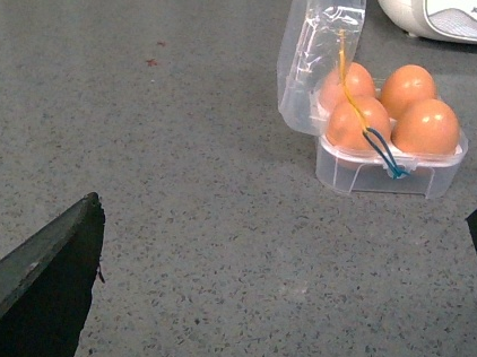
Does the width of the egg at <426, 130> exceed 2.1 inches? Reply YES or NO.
NO.
